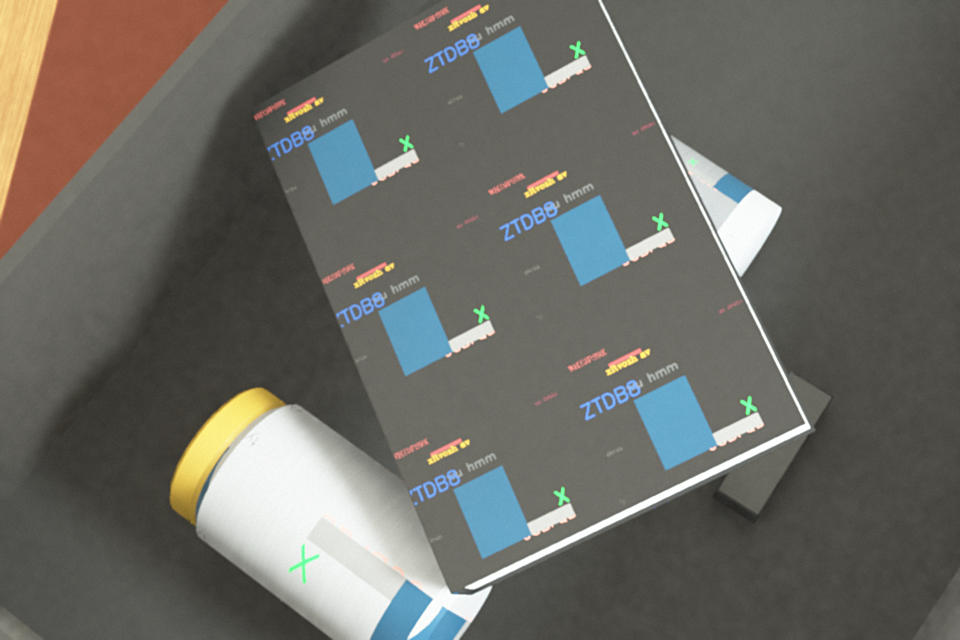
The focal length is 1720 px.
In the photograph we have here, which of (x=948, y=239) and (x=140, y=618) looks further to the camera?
(x=948, y=239)

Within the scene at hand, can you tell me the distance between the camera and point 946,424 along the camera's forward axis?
33.10 inches

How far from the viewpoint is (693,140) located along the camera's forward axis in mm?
890

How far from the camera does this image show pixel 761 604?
814 millimetres

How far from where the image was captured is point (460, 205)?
71.9 centimetres

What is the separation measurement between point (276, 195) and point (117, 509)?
0.583 feet

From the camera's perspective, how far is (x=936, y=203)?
2.879ft

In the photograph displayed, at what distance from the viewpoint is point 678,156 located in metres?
0.72

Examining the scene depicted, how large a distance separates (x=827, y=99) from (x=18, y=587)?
473 mm

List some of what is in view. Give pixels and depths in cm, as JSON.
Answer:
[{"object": "book", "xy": [525, 279], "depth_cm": 70.5}]

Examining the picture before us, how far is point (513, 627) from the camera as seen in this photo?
2.661 feet

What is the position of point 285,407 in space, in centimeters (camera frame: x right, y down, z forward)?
(-8.6, 3.9, 76.4)

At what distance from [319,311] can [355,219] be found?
0.14m

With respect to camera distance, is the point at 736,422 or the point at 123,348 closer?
the point at 736,422

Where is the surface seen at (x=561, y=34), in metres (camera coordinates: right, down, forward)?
(0.034, -0.119, 0.717)

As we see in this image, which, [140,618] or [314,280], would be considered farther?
[314,280]

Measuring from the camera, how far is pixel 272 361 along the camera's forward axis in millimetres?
854

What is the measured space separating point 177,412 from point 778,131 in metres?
0.34
